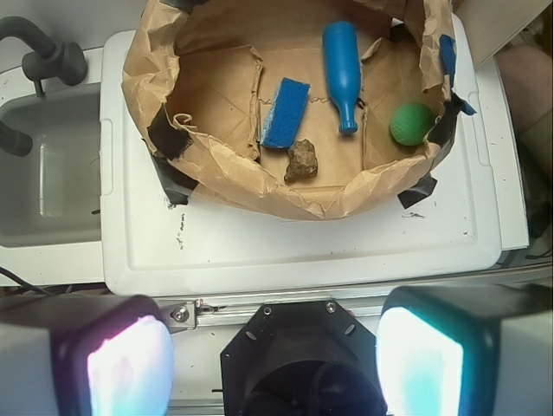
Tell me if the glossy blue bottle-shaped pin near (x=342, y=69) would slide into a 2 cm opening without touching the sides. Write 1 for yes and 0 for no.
0
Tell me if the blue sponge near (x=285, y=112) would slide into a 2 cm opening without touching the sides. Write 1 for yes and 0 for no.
0
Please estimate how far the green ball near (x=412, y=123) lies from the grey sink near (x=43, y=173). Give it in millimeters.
about 465 mm
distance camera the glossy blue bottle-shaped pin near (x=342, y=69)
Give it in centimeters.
about 26.5 cm
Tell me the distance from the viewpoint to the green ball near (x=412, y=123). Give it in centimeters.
about 26.2 cm
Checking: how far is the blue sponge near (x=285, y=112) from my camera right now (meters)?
about 0.266 m
